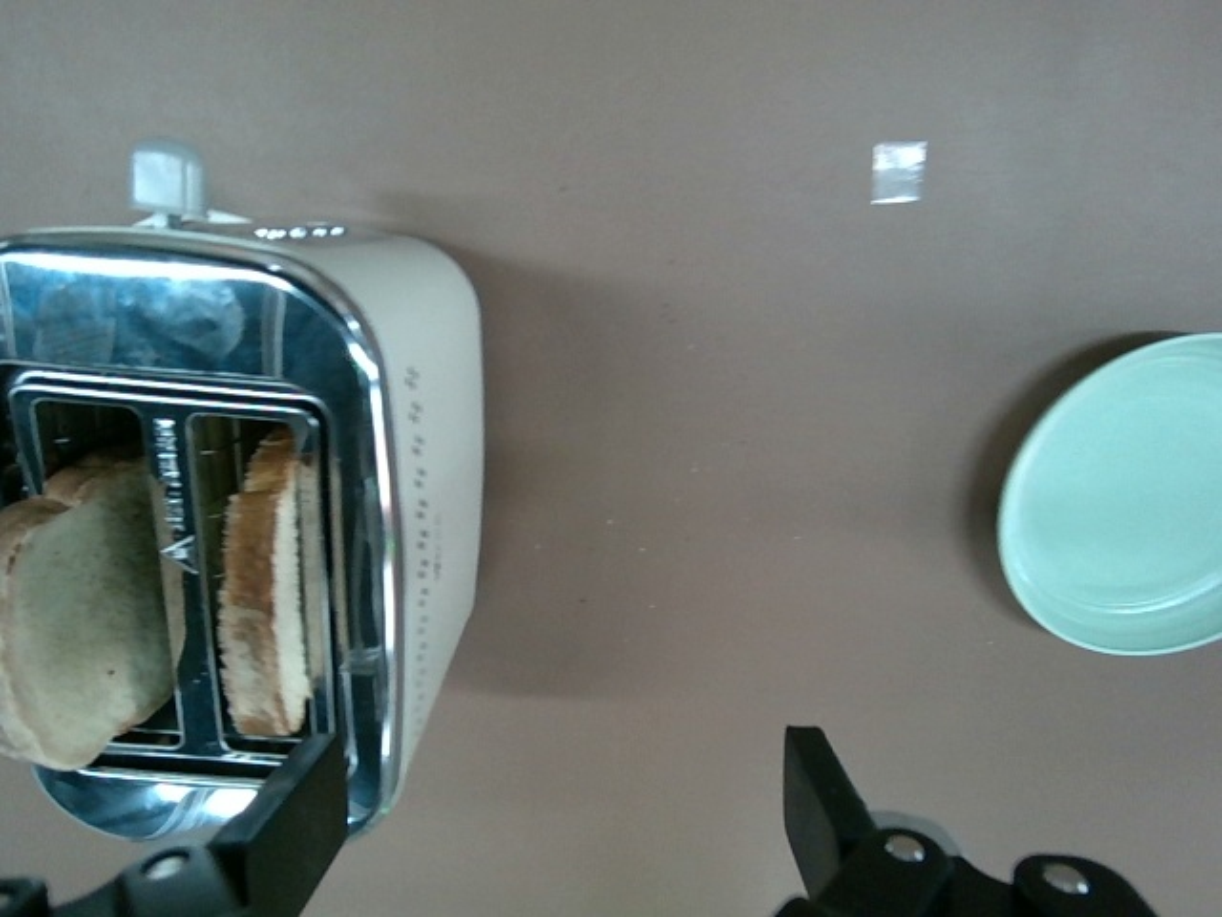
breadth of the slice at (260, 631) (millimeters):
22
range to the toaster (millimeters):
234
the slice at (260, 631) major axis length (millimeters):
95
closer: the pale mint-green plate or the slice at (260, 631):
slice
